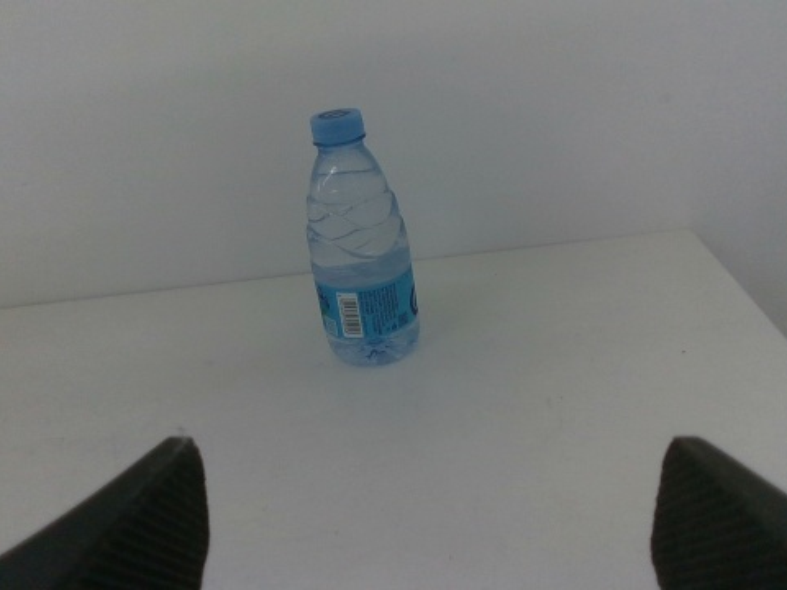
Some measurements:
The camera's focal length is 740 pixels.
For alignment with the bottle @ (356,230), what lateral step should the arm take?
Left 2.9 centimetres.
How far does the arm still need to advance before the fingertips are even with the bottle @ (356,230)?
Approximately 33.6 centimetres.
